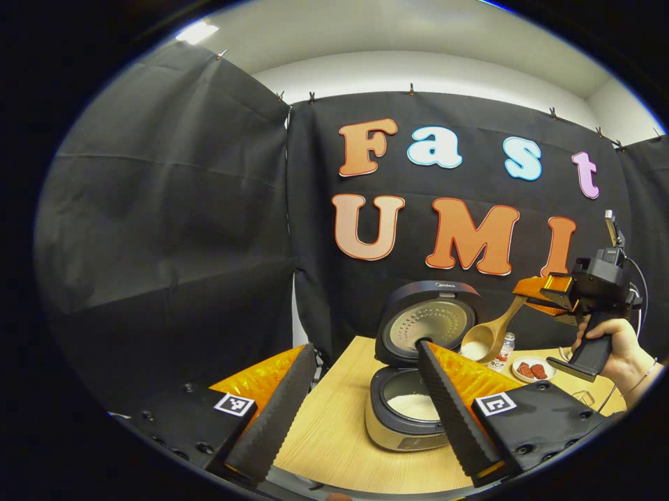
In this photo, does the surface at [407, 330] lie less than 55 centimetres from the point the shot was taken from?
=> yep
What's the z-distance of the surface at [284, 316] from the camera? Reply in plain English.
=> The distance from the camera to the surface at [284, 316] is 98.3 centimetres.
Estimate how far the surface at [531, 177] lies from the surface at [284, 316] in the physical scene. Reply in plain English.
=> The Euclidean distance from the surface at [284, 316] to the surface at [531, 177] measures 127.6 centimetres.
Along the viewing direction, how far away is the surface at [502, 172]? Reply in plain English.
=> The photo places the surface at [502, 172] at a depth of 61.9 centimetres.
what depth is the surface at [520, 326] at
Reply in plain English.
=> The z-distance from the camera to the surface at [520, 326] is 62.1 centimetres.
